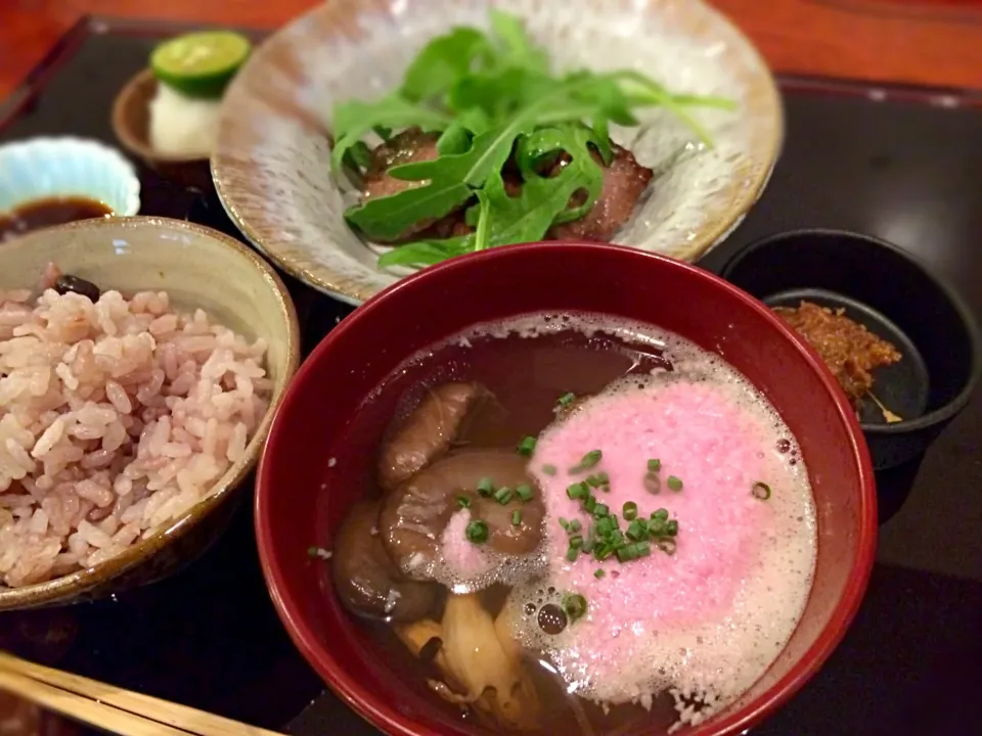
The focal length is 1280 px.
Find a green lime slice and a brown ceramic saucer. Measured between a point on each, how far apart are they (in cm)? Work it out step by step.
Green lime slice: at (199, 61), depth ≈ 42.2 cm
Brown ceramic saucer: at (138, 135), depth ≈ 42.7 cm
Difference across the image ≈ 3.2 cm
Depth difference = 42.7 - 42.2 = 0.5 cm
Straight-line distance = √(difference across the image² + depth difference²) = √(3.2² + 0.5²) = 3.2 cm
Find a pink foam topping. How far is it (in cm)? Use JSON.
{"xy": [699, 507], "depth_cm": 28.6}
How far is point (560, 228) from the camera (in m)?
0.359
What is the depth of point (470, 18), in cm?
41.4
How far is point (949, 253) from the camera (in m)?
0.376
